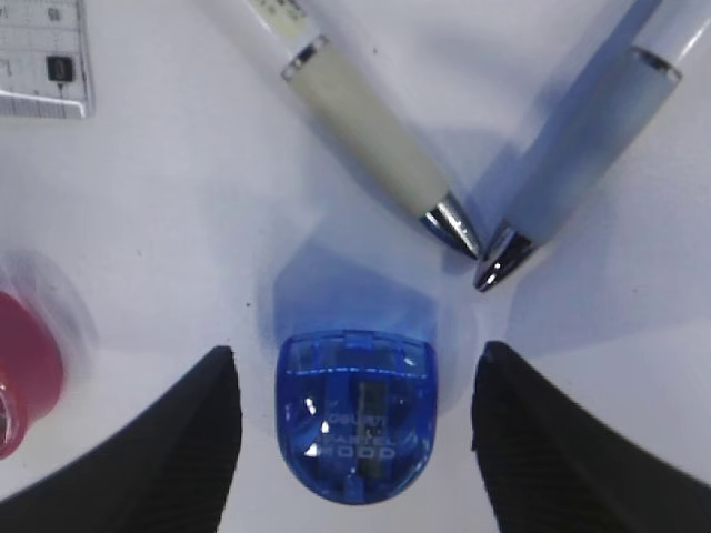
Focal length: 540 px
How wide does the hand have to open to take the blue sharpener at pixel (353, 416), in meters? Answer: Maybe 0.036 m.
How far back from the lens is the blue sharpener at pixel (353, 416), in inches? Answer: Estimated at 4.7 in.
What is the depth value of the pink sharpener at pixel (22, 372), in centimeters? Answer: Around 12.7 cm.
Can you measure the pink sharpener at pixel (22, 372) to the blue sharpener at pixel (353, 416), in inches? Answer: It's about 3.1 in.
